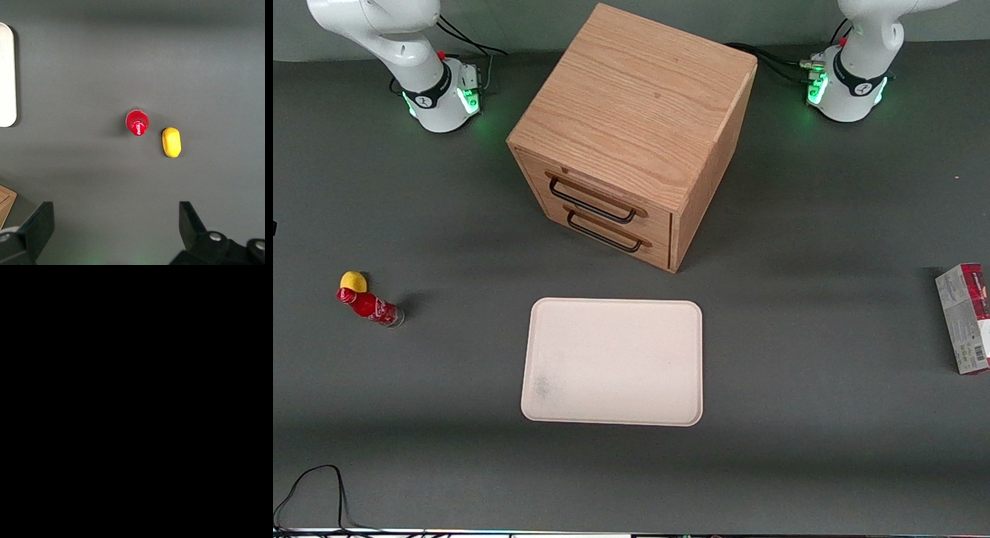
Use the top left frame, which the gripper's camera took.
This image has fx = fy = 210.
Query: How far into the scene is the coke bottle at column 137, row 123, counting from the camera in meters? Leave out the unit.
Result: 0.398
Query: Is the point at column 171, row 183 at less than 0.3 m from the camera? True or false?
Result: false
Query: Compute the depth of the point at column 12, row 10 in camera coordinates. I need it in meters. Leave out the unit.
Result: 0.521
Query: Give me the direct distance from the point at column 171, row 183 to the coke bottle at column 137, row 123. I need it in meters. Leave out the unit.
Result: 0.291
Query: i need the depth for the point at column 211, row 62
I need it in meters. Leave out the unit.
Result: 0.553
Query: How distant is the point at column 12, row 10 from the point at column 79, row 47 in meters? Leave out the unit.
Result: 0.187
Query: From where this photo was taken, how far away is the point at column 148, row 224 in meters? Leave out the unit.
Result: 0.639
